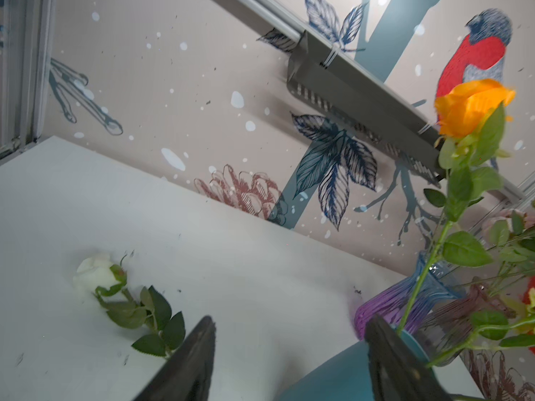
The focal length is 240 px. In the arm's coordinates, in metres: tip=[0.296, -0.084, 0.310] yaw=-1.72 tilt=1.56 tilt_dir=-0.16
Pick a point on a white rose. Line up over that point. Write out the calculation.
White rose: pixel (95, 275)
Going straight down, the gripper lands: below the image
Error right in the image ≈ -0.135 m
Error up in the image ≈ 0.175 m
Image right, in the arm's axes = (cos(yaw), sin(yaw)) = (cos(-1.72), sin(-1.72)) = (-0.149, -0.989)
Image up, in the arm's axes = (-sin(yaw), cos(yaw)) = (0.989, -0.149)
Move = error right * image right + error up * image up = -0.135 * (-0.149, -0.989) + 0.175 * (0.989, -0.149) = (0.193, 0.107) m
Target = tip + move = (0.296, -0.084) + (0.193, 0.107) = (0.489, 0.023) m
Length of the move = sqrt(0.193^2 + 0.107^2) = 0.221 m
Lined up before the move (within 0.02 m)? 0.221 >= 0.02, so no
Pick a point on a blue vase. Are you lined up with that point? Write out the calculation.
Blue vase: pixel (338, 386)
Going straight down, the gripper lands: below the image
Error right in the image ≈ 0.158 m
Error up in the image ≈ 0.080 m
Image right, in the arm's axes = (cos(yaw), sin(yaw)) = (cos(-1.72), sin(-1.72)) = (-0.149, -0.989)
Image up, in the arm's axes = (-sin(yaw), cos(yaw)) = (0.989, -0.149)
Move = error right * image right + error up * image up = 0.158 * (-0.149, -0.989) + 0.080 * (0.989, -0.149) = (0.056, -0.168) m
Target = tip + move = (0.296, -0.084) + (0.056, -0.168) = (0.352, -0.252) m
Length of the move = sqrt(0.056^2 + (-0.168)^2) = 0.177 m
Lined up (within 0.02 m)? 0.177 >= 0.02, so no
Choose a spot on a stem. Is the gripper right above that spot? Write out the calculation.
Stem: pixel (448, 224)
Going straight down, the gripper lands: below the image
Error right in the image ≈ 0.180 m
Error up in the image ≈ 0.149 m
Image right, in the arm's axes = (cos(yaw), sin(yaw)) = (cos(-1.72), sin(-1.72)) = (-0.149, -0.989)
Image up, in the arm's axes = (-sin(yaw), cos(yaw)) = (0.989, -0.149)
Move = error right * image right + error up * image up = 0.180 * (-0.149, -0.989) + 0.149 * (0.989, -0.149) = (0.121, -0.200) m
Target = tip + move = (0.296, -0.084) + (0.121, -0.200) = (0.417, -0.284) m
Length of the move = sqrt(0.121^2 + (-0.200)^2) = 0.234 m
Lined up (within 0.02 m)? 0.234 >= 0.02, so no
